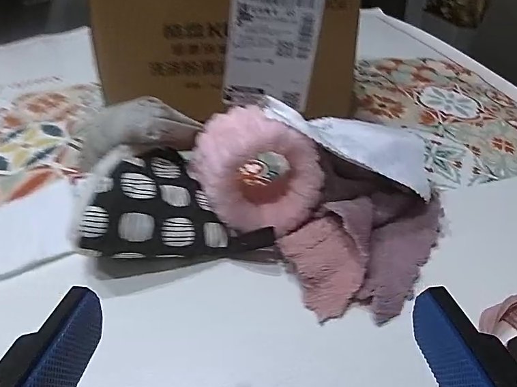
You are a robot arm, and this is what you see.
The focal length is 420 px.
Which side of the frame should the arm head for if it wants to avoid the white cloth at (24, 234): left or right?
Right.
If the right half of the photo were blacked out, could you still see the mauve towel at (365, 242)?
No.
